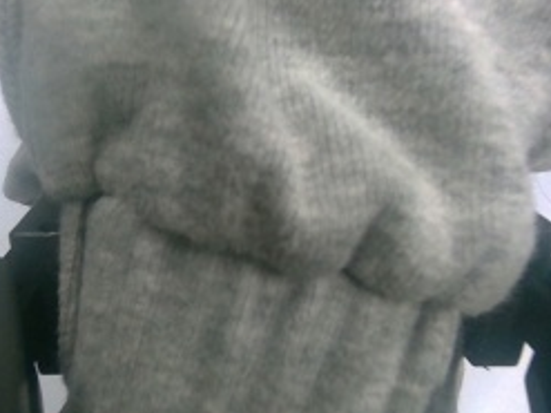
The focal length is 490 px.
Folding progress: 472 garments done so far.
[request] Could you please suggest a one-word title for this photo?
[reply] Knitwear
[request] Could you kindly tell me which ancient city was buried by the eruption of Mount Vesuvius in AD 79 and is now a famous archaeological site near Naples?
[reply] The city was Pompeii.
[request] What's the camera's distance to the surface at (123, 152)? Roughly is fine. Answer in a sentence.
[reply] It's about 7 cm away.
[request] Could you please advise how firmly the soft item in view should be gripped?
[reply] Gently, without snagging it.
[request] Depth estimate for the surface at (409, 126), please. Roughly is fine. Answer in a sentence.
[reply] It's 7 cm away.
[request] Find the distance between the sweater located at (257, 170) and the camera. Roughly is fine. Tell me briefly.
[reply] Roughly 7 cm from the viewpoint.
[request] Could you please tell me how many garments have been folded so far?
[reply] So far, 472 garments have been folded.
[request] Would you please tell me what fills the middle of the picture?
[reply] It is a bunched-up grey knitted fabric, possibly a sweater.
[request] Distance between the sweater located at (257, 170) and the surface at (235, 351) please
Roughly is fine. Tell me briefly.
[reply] Approximately 3 cm.
